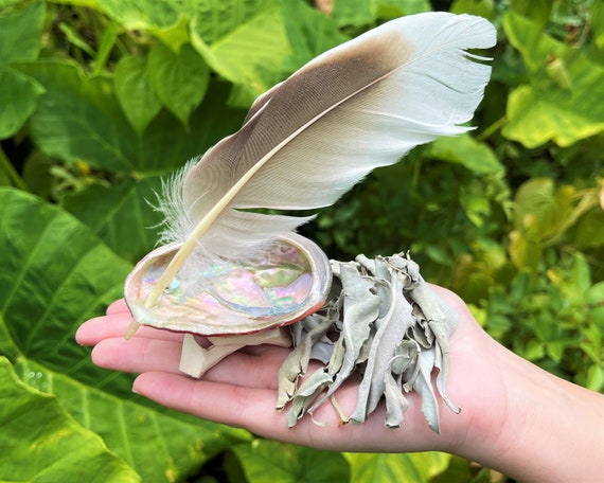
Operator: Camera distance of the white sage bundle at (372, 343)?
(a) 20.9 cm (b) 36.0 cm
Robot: b
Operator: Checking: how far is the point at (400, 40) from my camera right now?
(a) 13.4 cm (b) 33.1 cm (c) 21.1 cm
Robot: b
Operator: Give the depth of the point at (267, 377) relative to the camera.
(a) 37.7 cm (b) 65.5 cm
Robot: a
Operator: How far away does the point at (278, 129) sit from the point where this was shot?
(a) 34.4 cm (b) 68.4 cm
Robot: a
